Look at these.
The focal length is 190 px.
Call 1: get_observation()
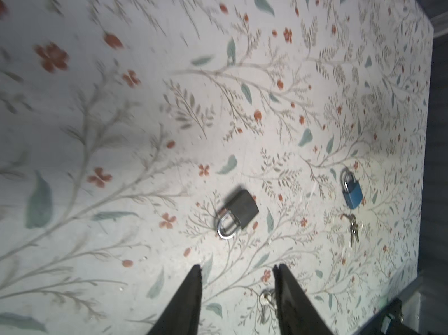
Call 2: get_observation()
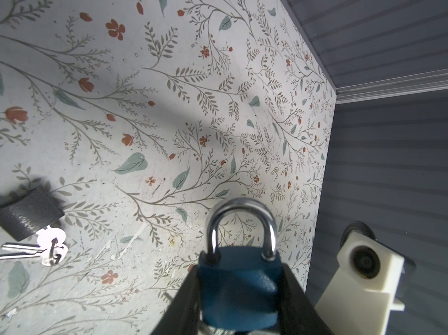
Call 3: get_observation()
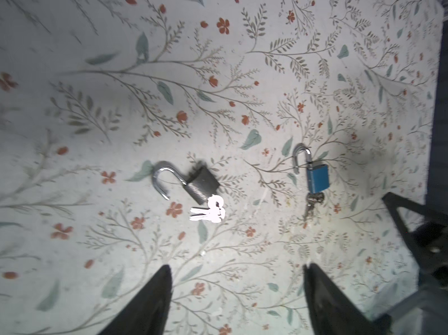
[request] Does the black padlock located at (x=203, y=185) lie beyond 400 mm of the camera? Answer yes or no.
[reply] no
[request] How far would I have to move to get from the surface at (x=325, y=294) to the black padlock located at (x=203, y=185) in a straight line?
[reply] The 3D distance between the surface at (x=325, y=294) and the black padlock located at (x=203, y=185) comes to 151 mm.
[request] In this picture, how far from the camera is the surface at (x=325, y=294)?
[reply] The camera is separated from the surface at (x=325, y=294) by 70 mm.
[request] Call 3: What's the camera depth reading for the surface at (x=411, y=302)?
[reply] Seen from the camera, the surface at (x=411, y=302) lies at a depth of 471 mm.
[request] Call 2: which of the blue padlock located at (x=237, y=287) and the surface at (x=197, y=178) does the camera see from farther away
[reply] From the camera's viewpoint, the farther of the blue padlock located at (x=237, y=287) and the surface at (x=197, y=178) is the surface at (x=197, y=178).
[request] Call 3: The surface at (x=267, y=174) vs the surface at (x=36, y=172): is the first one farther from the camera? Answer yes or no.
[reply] yes
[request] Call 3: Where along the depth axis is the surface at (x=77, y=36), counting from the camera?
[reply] Looking through the camera, the surface at (x=77, y=36) is about 167 mm away.
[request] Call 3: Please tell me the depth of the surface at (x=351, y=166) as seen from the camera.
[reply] Looking through the camera, the surface at (x=351, y=166) is about 328 mm away.
